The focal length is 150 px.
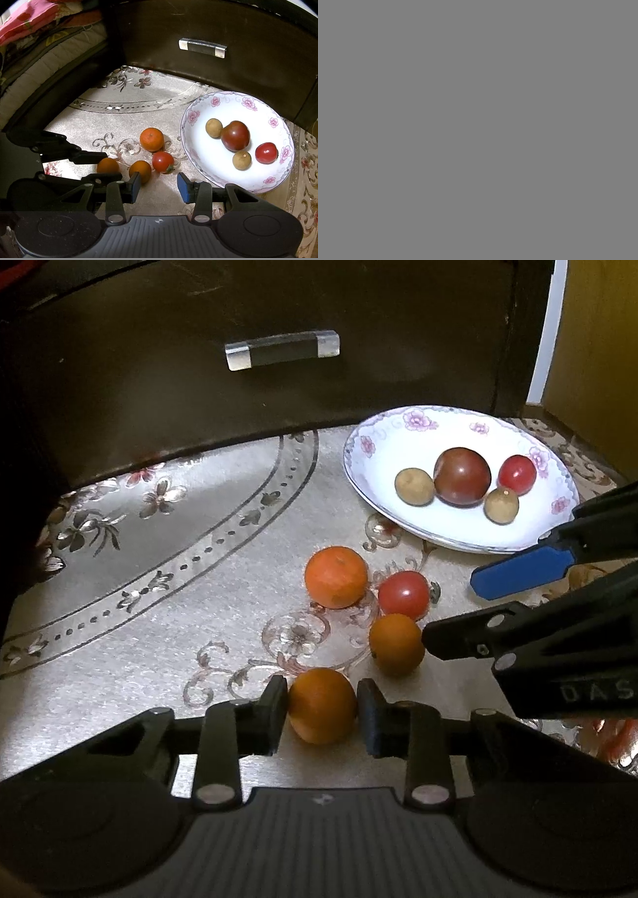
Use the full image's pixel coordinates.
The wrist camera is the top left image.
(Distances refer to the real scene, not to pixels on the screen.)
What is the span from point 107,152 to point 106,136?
3.4cm

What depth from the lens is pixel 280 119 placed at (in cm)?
18.4

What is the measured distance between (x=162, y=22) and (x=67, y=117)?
11.63 inches

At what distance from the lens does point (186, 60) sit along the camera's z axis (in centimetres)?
27.6

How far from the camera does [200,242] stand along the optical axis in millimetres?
41

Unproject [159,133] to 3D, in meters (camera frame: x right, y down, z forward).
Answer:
(0.000, -0.009, 0.210)

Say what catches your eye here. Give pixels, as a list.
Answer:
- small orange fruit [140,171]

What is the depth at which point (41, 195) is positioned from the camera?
0.266ft

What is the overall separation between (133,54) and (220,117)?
27.7 centimetres

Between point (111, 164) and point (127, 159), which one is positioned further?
point (127, 159)

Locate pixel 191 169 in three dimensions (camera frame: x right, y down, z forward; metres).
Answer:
(0.044, 0.041, 0.198)

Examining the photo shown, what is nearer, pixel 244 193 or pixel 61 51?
pixel 244 193

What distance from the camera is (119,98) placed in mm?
308

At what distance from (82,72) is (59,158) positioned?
0.285m

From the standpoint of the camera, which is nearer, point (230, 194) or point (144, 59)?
point (230, 194)

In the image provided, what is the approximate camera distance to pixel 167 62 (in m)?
0.307

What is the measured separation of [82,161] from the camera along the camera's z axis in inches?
6.83

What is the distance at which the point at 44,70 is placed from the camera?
0.234 m
